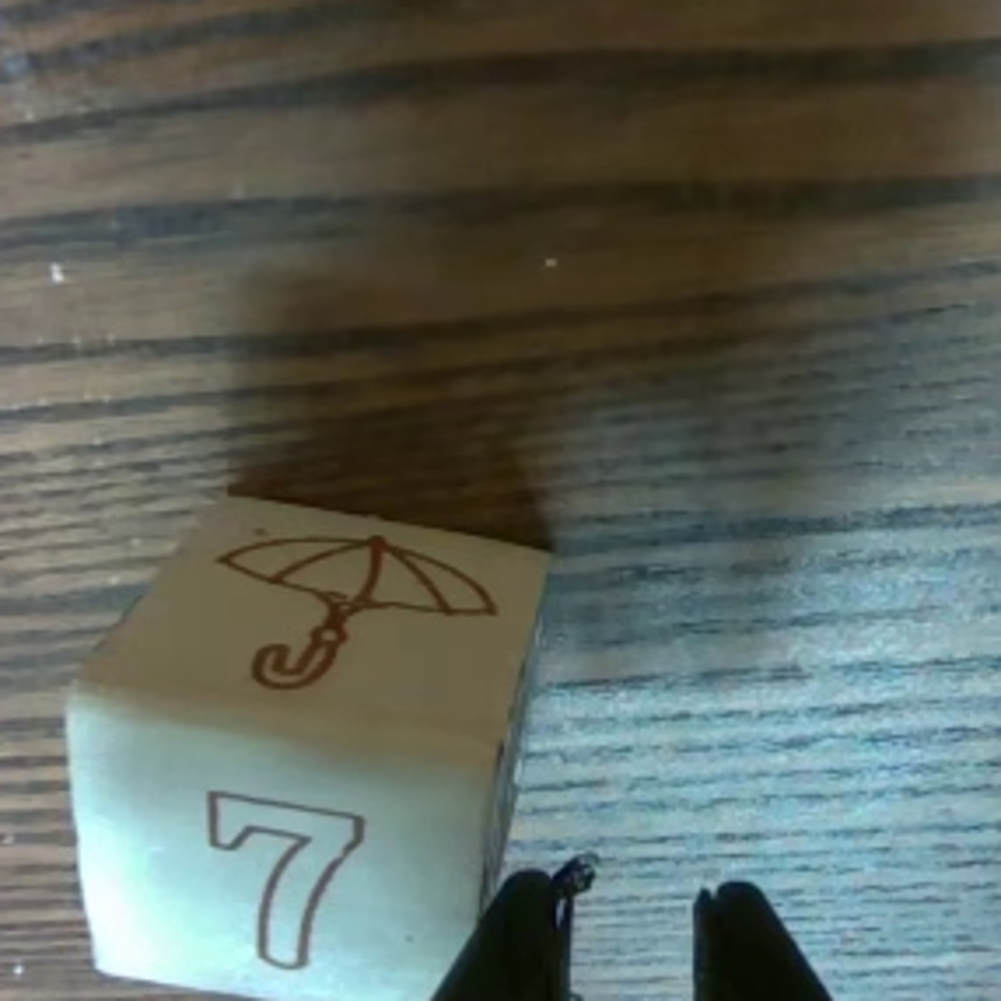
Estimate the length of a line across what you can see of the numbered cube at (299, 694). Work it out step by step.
True size ≈ 4.0 cm
Endpoints: (251, 995), (329, 511)
Size in pixels = √((329 - 251)² + (995 - 511)²) = 490 px
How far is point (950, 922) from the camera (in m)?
0.126
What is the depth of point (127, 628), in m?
0.086
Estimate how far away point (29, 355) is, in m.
0.098
